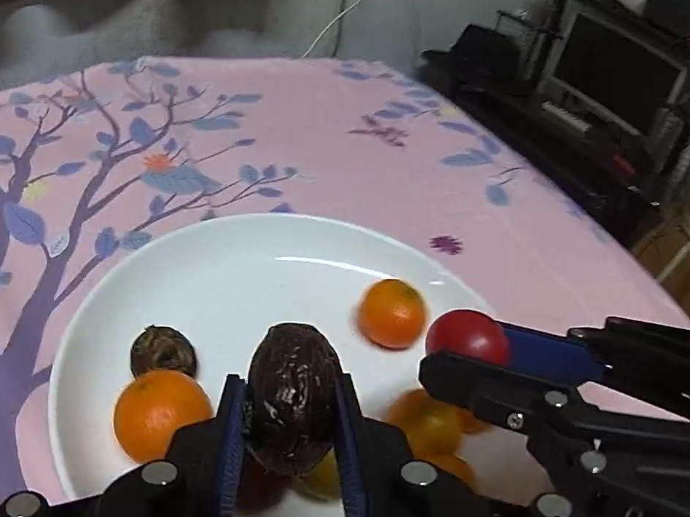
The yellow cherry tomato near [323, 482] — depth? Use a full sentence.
The yellow cherry tomato near [323, 482] appears at a camera distance of 17.7cm.
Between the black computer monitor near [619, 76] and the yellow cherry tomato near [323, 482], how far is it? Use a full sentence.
Taking depth into account, the yellow cherry tomato near [323, 482] and the black computer monitor near [619, 76] are 148.2cm apart.
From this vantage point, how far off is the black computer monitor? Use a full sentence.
The depth of the black computer monitor is 99.3cm.
